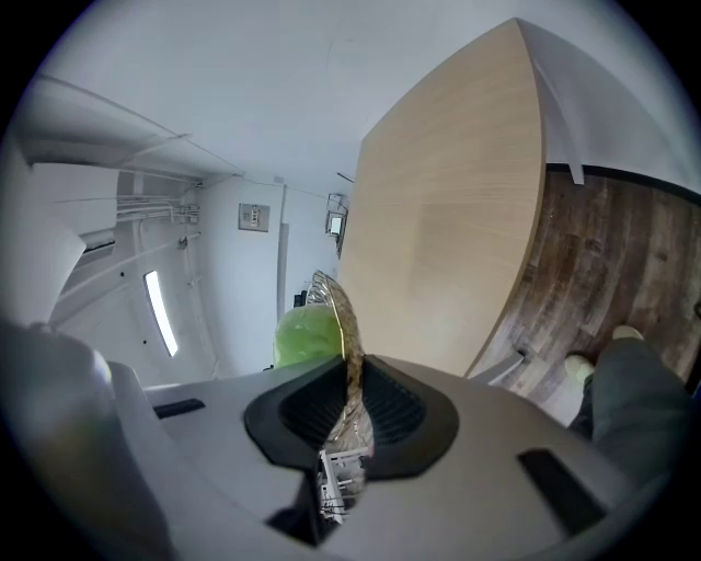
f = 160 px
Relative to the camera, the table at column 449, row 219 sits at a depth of 11 inches.
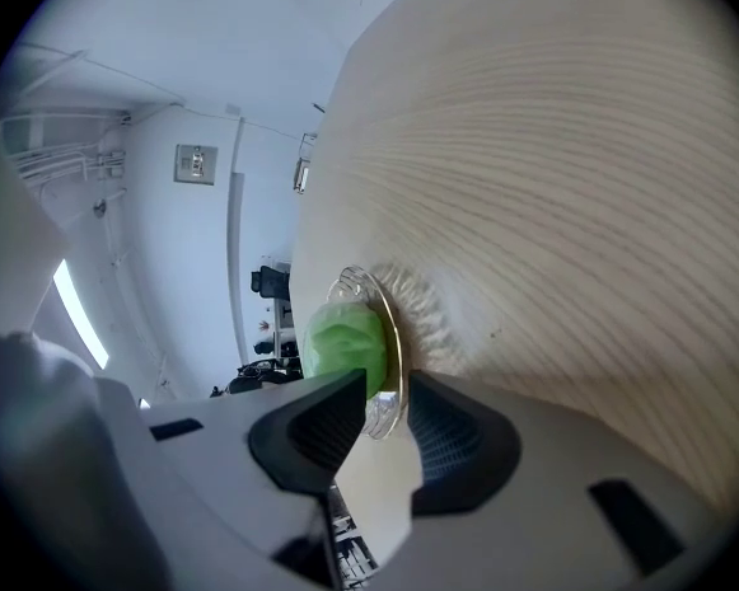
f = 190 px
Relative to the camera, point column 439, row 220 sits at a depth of 4 inches.
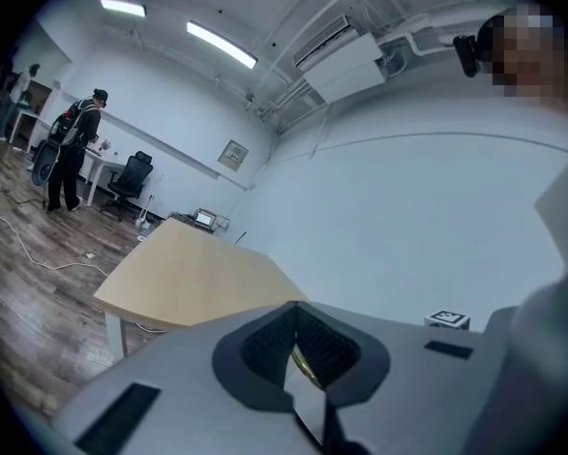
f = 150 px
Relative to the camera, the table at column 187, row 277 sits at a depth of 20 inches.
